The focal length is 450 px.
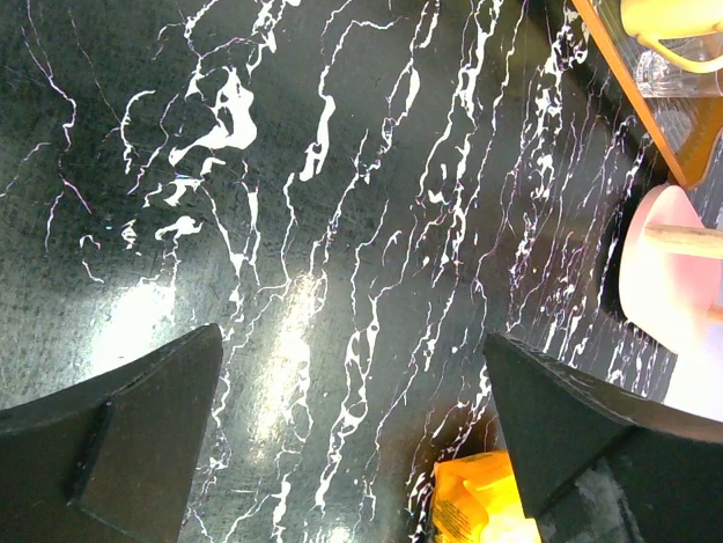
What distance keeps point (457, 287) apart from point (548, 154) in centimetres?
16.3

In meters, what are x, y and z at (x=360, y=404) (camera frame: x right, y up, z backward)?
(-0.001, -0.097, -0.327)

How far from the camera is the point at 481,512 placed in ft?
1.15

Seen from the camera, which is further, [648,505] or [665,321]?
[665,321]

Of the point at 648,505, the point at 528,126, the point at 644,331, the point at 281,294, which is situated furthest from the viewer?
the point at 644,331

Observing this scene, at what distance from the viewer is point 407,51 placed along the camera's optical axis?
296 mm

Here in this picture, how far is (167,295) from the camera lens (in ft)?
0.75

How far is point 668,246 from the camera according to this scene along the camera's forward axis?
0.51m

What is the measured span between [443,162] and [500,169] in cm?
7.0

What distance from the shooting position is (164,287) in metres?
0.23

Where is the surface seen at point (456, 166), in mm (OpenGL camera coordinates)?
(72, 80, -345)

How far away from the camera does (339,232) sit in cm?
28.8

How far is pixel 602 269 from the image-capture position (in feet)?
1.75

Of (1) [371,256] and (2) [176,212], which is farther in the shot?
(1) [371,256]

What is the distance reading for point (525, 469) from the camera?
0.380ft

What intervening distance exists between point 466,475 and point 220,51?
1.154 ft

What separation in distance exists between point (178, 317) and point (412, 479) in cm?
25.4

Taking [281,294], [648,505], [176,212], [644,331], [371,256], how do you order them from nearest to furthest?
1. [648,505]
2. [176,212]
3. [281,294]
4. [371,256]
5. [644,331]

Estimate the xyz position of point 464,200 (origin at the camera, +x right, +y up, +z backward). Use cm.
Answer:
(8.1, 5.6, -35.7)

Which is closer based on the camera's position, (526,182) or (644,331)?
(526,182)

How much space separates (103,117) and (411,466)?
0.33 meters

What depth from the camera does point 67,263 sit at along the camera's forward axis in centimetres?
19.9

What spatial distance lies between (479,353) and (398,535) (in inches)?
6.79
